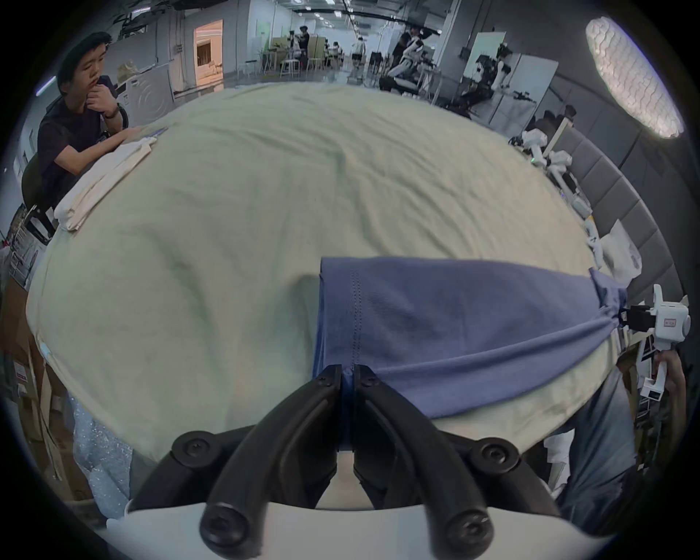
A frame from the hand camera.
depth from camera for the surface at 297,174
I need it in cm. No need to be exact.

22

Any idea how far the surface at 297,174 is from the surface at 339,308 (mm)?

172

